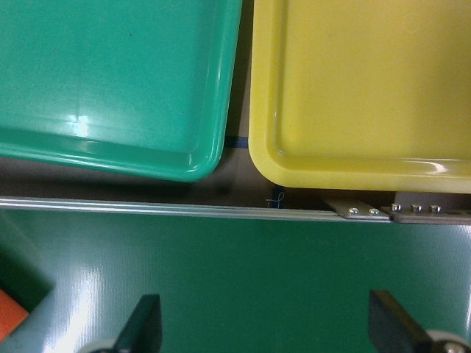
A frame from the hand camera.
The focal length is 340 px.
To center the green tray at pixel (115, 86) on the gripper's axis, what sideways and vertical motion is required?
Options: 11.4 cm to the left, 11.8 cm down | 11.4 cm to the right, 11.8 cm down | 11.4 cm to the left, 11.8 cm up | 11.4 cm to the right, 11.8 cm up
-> 11.4 cm to the left, 11.8 cm up
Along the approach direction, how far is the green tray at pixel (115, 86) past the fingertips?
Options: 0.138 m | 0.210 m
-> 0.138 m
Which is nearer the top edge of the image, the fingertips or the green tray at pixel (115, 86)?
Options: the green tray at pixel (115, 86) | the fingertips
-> the green tray at pixel (115, 86)
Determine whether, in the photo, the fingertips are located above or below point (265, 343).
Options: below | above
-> above
